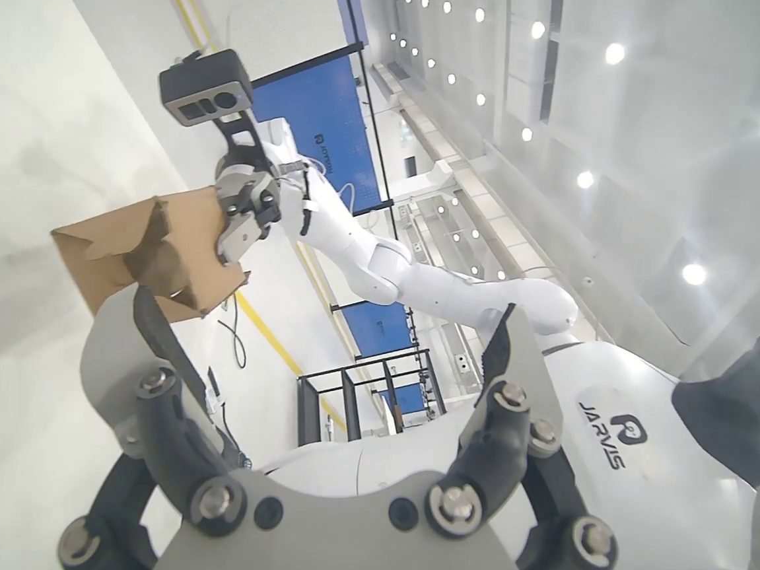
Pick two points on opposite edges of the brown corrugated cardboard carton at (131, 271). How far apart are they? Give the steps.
Actual size ≈ 9.3 cm
Edges: (79, 288), (215, 244)
Size in pixels = √((215 − 79)² + (288 − 244)²) = 143 px
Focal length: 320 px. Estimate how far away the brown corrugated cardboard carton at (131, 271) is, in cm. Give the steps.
Distance = focal length × actual size / size in pixels = 320 × 9.3 / 143 = 20.8 cm
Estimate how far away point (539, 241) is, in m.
5.284
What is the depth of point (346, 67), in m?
2.514
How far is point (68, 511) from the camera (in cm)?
24.4
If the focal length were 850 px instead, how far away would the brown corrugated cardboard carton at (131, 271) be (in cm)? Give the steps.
Distance = focal length × actual size / size in pixels = 850 × 9.3 / 143 = 55.3 cm
